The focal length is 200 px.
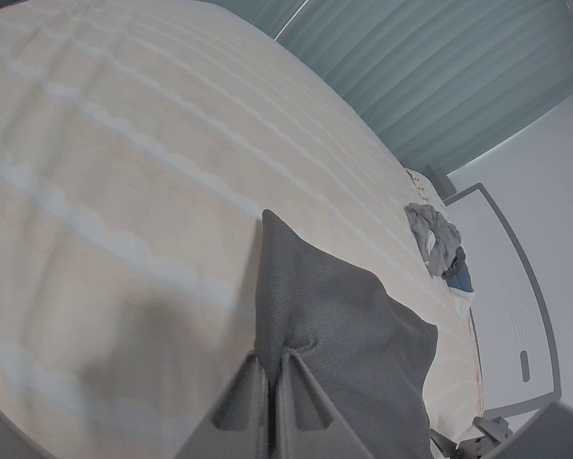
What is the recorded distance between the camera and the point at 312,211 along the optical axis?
0.724 feet

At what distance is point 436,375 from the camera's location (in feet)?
0.95

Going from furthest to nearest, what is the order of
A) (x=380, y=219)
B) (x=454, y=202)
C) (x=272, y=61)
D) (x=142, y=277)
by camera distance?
(x=454, y=202) → (x=272, y=61) → (x=380, y=219) → (x=142, y=277)

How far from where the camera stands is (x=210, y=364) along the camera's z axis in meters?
0.09

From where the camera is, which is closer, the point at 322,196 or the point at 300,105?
the point at 322,196

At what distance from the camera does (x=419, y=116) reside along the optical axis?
1.28 metres

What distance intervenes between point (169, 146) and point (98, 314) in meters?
0.12

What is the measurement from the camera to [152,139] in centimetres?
12.7

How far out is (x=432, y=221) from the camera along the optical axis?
1.858 feet

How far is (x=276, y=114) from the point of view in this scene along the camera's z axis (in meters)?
0.29

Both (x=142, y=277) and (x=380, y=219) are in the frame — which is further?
(x=380, y=219)

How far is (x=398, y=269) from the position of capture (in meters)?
0.33

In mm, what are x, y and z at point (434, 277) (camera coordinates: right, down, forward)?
(453, 136, 534)

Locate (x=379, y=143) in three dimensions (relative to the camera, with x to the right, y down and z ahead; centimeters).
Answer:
(48.3, -44.7, 98.3)

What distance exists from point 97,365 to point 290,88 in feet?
1.76

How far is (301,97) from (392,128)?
1.32 meters

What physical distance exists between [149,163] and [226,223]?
0.07m

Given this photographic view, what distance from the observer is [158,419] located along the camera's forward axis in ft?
0.19

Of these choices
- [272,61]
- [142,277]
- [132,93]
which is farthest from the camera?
[272,61]

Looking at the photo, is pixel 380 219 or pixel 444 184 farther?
pixel 444 184

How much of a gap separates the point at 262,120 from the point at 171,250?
214mm

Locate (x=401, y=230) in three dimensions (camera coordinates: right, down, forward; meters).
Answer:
(0.275, -0.001, 0.455)

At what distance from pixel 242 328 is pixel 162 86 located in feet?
0.76
